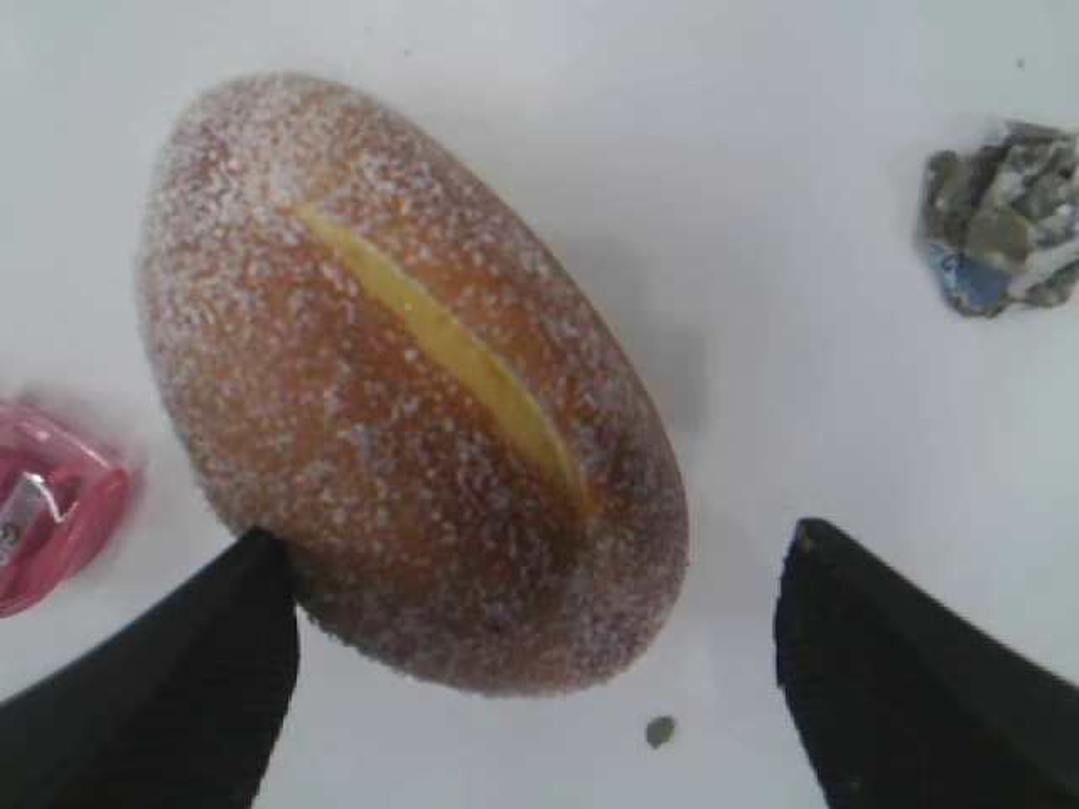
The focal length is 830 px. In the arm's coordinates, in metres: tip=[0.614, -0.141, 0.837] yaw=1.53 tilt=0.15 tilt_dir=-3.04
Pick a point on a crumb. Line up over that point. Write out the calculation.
Crumb: at (658, 730)
Going straight down, the gripper lands at: (535, 546)
Error right in the picture ≈ 0.027 m
Error up in the picture ≈ -0.066 m
Picture right, in the arm's axes = (cos(yaw), sin(yaw)) = (cos(1.53), sin(1.53)) = (0.041, 0.999)
Picture up, in the arm's axes = (-sin(yaw), cos(yaw)) = (-0.999, 0.041)
Move = error right × picture right + error up × picture up = 0.027 × (0.041, 0.999) + (-0.066) × (-0.999, 0.041) = (0.067, 0.024) m
Target = tip + move = (0.614, -0.141) + (0.067, 0.024) = (0.681, -0.117) m
Length of the move = √(0.067² + 0.024²) = 0.071 m
Lined up to begin with (within 0.02 m)? 0.071 ≥ 0.02, so no
